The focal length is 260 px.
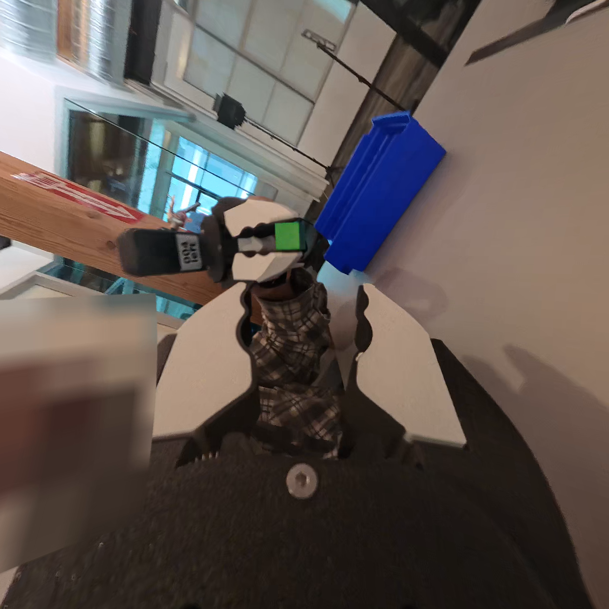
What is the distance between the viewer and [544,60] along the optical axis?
13.17 inches

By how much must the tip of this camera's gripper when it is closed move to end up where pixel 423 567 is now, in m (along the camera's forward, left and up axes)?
(-0.104, -0.018, -0.050)

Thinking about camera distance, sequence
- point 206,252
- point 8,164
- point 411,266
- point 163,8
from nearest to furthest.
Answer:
point 206,252 → point 411,266 → point 8,164 → point 163,8

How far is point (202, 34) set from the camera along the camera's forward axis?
3803 millimetres

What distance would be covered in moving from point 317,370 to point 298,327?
17.3cm

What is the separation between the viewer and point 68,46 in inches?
91.15

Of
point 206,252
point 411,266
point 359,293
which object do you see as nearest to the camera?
point 359,293

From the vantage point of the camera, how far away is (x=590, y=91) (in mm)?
267

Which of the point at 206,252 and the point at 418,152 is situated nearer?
the point at 206,252

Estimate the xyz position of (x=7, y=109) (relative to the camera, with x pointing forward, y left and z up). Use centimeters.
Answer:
(165.3, 192.4, 125.9)

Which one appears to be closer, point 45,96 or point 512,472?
point 512,472

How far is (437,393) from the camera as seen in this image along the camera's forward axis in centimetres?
7.1

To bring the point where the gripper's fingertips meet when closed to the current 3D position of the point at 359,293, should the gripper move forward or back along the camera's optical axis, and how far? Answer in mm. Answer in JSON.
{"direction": "back", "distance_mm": 20}

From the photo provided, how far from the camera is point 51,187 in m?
0.739

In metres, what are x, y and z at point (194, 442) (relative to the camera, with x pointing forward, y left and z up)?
(0.061, 0.026, -0.033)

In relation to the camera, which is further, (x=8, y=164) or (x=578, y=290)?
(x=8, y=164)

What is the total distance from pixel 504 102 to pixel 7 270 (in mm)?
3125

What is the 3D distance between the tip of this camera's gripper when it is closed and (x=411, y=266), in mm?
339

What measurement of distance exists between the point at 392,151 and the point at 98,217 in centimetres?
81.3

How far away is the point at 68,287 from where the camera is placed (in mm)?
2232

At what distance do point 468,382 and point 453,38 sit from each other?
3.242 metres

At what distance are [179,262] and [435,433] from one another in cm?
28.0

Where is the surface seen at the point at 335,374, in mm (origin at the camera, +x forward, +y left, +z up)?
(582, -70, -159)

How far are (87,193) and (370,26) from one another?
5178mm

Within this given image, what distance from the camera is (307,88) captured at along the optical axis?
4.234 meters

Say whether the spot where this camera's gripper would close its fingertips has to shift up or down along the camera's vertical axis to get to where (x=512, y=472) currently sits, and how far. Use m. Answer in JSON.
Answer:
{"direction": "down", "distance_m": 0.045}

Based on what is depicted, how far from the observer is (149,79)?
3778 millimetres
